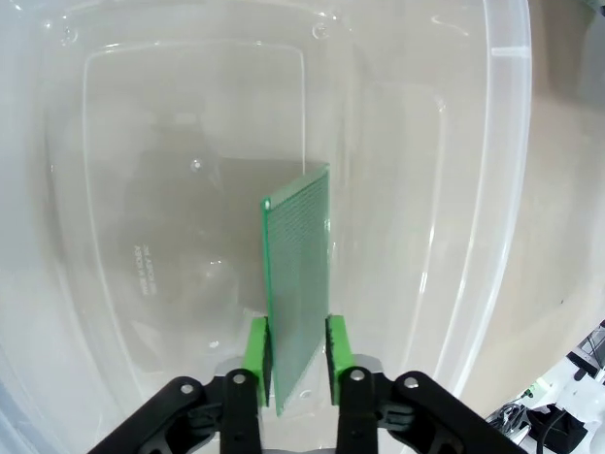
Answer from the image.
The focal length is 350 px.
What's nearer the camera in this picture, the spot at column 352, row 399 or the spot at column 423, row 204?
The spot at column 352, row 399.
So how far away from us is the spot at column 347, row 233 in this picture?
8.5 inches.
Please report the distance between the lens and the spot at column 96, row 70.
5.3 inches.
distance camera the spot at column 168, row 365
7.9 inches.
